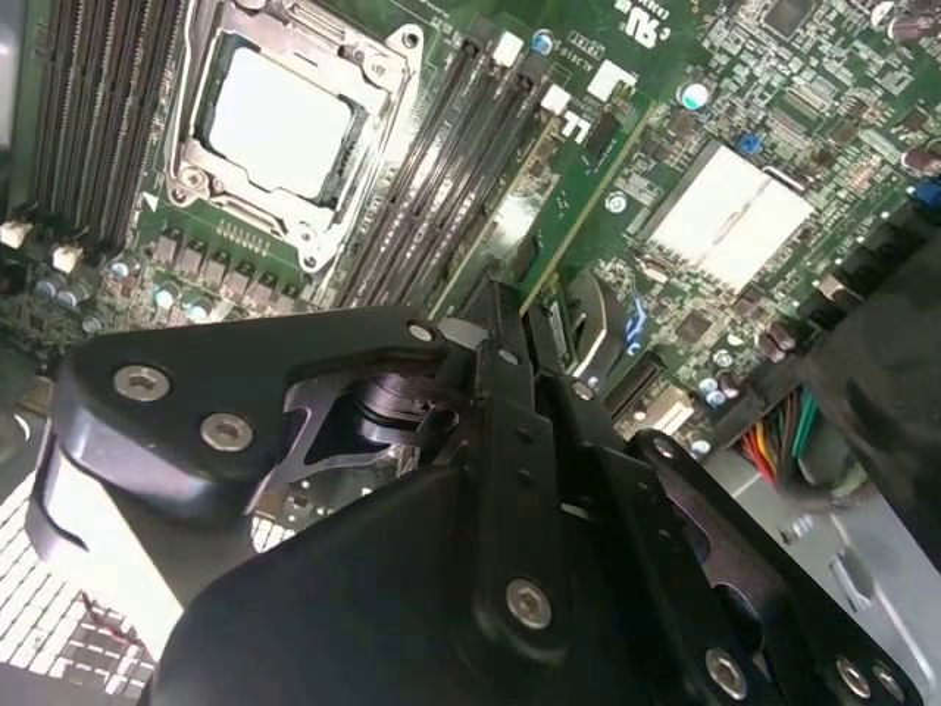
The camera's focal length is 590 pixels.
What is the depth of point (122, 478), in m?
0.070
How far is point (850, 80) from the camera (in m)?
0.193
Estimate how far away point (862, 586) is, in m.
0.193
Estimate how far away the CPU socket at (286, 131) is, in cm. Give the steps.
Actual size ≈ 7.9 cm
Edges: (173, 106), (388, 154)
Size in the image = sqrt((388 - 173)^2 + (154 - 106)^2) = 220 px
Depth = focal length * actual size / size in the image = 590 * 7.9 / 220 = 21.2 cm
